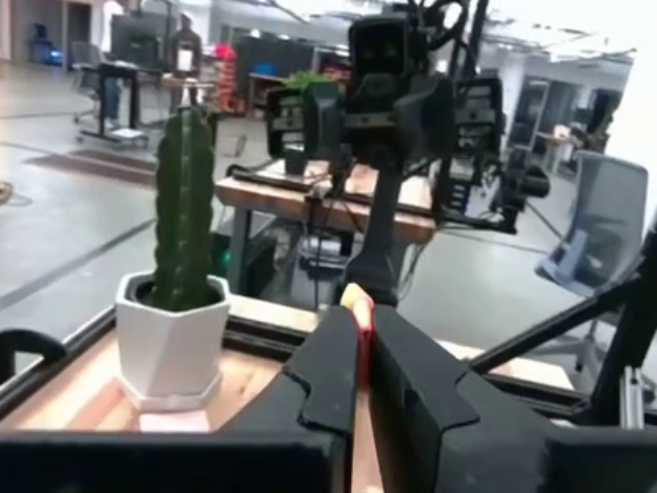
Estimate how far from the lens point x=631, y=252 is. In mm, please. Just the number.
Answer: 2298
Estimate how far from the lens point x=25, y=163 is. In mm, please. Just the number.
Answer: 4837
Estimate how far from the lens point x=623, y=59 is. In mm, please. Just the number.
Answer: 4697
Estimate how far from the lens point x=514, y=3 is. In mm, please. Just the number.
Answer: 4711
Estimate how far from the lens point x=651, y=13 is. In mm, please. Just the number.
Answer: 4389
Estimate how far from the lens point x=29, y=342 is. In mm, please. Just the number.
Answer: 645
